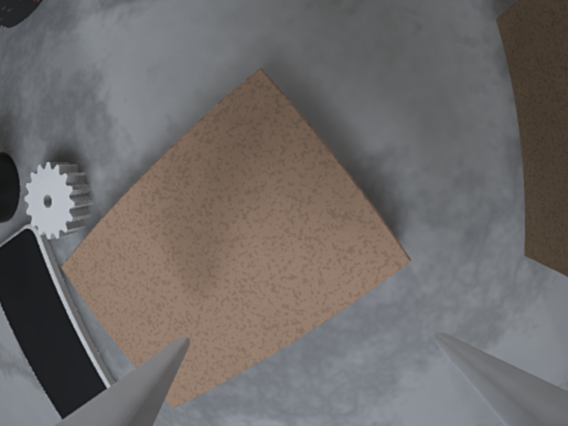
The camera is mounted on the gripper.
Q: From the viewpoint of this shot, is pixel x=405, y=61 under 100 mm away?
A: no
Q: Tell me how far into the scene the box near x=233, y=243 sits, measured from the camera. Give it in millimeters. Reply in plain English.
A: The camera sees the box near x=233, y=243 at a depth of 128 mm.
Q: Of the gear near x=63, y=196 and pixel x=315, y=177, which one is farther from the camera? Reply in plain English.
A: From the camera's viewpoint, the farther of pixel x=315, y=177 and the gear near x=63, y=196 is the gear near x=63, y=196.
